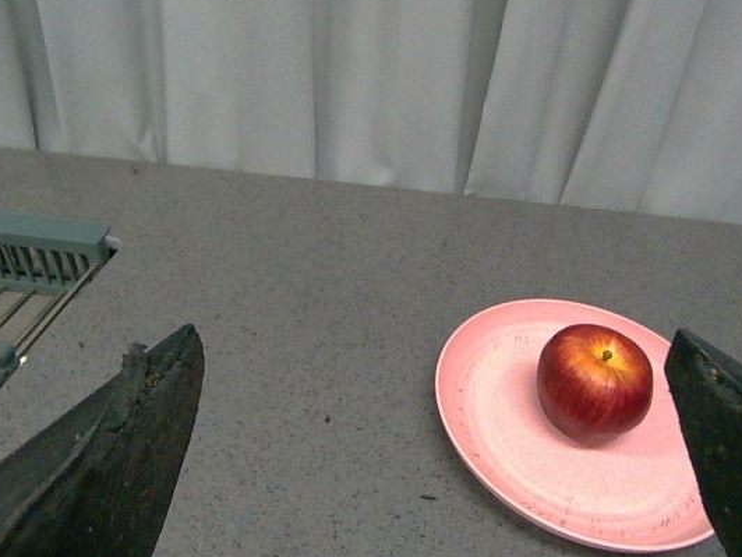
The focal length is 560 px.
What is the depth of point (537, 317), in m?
0.51
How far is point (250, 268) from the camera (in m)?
0.58
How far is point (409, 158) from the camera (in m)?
0.73
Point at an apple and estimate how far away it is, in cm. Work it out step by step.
Position in the image: (594, 374)
Endpoints: (594, 324), (594, 446)
Apparent span = 446 − 324 = 122 px
Real span ≈ 8.6 cm
Distance = focal length × real span ÷ apparent span = 560 × 8.6 ÷ 122 = 39.5 cm
